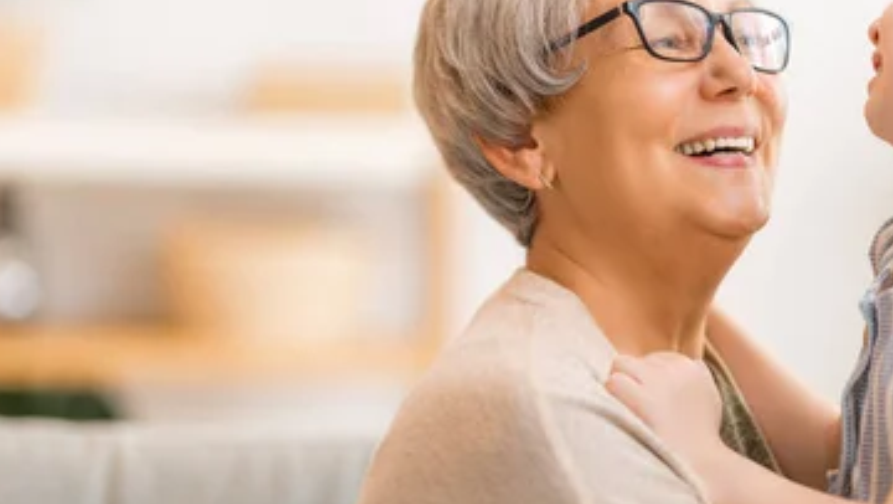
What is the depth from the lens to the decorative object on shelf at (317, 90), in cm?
434.8
